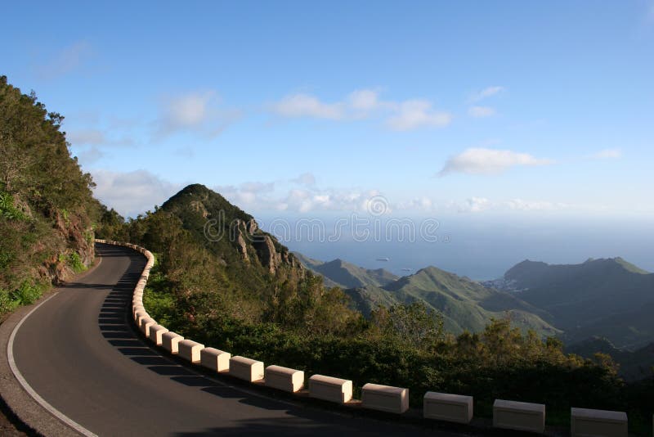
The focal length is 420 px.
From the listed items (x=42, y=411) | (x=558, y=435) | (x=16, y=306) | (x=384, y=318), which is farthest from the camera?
(x=384, y=318)

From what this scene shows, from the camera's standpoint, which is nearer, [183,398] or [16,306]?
[183,398]

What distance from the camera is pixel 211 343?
12.5m

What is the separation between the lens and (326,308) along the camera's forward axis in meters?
19.1

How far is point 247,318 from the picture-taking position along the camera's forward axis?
15.5 m

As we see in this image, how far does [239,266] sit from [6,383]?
6295 cm

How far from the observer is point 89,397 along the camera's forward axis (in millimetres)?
8273

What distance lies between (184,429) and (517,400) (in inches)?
244

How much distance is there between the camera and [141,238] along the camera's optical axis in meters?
51.8

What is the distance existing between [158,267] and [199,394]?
21023 millimetres

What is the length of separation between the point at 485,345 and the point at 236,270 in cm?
5287

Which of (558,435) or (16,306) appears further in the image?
(16,306)

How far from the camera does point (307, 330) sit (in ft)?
58.3

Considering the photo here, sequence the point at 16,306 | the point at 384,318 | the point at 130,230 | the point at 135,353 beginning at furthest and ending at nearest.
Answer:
1. the point at 130,230
2. the point at 384,318
3. the point at 16,306
4. the point at 135,353

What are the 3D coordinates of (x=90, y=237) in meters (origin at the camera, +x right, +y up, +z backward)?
(-16.99, -1.38, -30.39)

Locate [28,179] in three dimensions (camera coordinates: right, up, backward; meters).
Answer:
(-14.45, 1.88, -20.47)

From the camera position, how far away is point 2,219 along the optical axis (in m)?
16.0

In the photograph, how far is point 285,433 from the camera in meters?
6.68

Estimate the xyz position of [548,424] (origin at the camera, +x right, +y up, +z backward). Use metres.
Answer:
(3.61, -3.36, -6.91)

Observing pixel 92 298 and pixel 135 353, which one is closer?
pixel 135 353

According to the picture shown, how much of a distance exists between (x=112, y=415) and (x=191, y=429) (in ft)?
5.64

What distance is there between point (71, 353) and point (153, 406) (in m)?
5.02

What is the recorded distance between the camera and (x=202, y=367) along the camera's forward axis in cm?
987
